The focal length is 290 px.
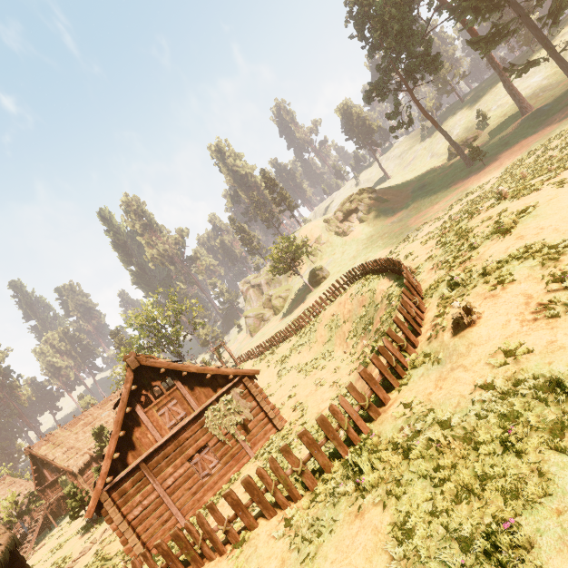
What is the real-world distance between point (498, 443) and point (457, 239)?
11.6 meters

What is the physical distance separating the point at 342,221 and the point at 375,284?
42569mm

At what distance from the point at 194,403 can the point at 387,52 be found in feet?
163

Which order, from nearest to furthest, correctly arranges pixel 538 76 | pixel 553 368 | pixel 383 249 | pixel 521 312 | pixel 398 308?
pixel 553 368, pixel 521 312, pixel 398 308, pixel 383 249, pixel 538 76

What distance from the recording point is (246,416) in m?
15.4

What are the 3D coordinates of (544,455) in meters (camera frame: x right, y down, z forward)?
(4.00, 2.64, 4.42)

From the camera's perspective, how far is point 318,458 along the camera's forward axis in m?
7.64

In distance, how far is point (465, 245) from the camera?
1294cm

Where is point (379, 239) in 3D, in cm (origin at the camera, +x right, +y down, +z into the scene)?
(1454, -676, 4410)

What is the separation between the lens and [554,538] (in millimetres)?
3606

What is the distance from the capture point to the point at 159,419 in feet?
47.1

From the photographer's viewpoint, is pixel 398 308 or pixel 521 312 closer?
pixel 521 312

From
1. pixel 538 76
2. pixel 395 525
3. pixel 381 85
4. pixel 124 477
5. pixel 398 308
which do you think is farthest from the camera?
pixel 538 76

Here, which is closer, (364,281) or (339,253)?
(364,281)

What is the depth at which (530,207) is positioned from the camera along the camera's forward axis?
1077 centimetres

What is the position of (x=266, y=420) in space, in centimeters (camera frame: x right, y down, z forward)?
(-96, 744, 1571)

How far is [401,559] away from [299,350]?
73.4 ft

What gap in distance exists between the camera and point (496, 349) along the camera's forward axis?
6.87m

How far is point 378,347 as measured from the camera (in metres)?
8.87

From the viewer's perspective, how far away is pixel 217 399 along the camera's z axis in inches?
598

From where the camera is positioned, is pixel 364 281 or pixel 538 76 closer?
pixel 364 281

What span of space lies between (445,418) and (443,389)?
1.19 meters

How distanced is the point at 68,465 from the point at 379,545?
36208 mm
